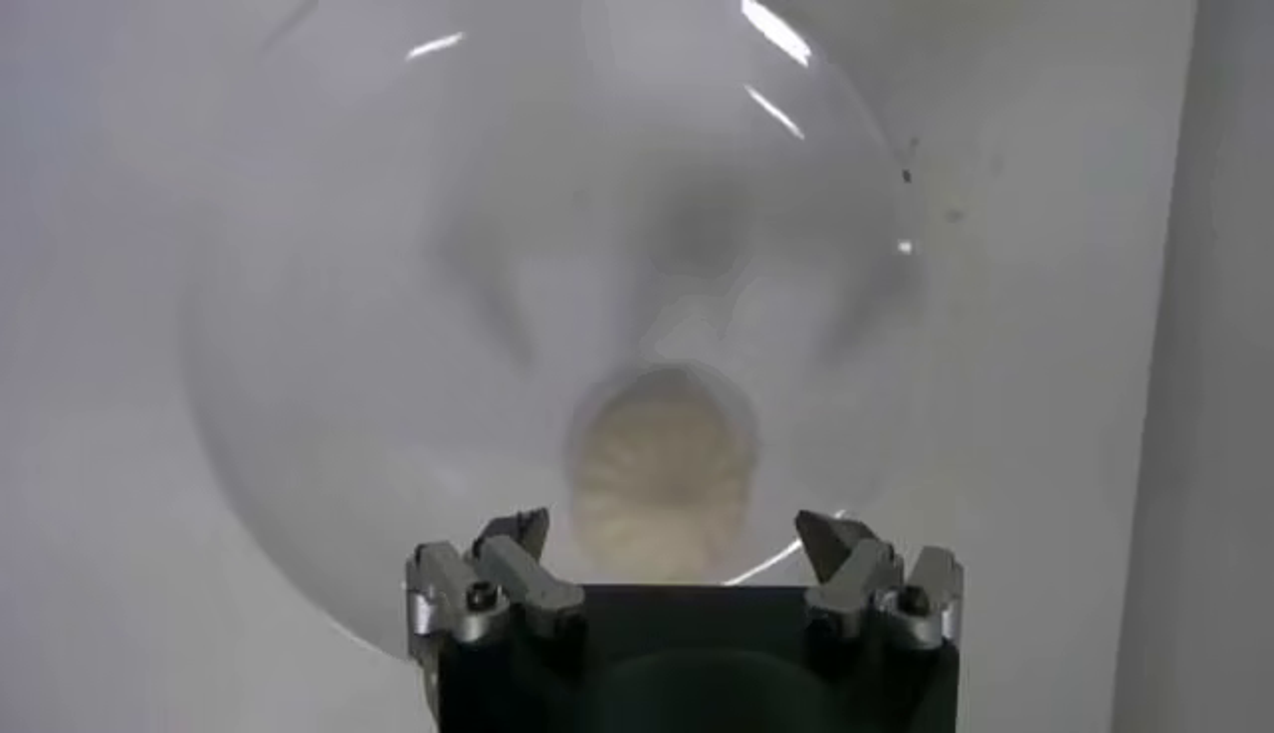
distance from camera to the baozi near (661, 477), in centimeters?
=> It's roughly 30.2 centimeters from the lens.
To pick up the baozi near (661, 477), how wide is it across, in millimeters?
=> My estimate is 89 millimeters.
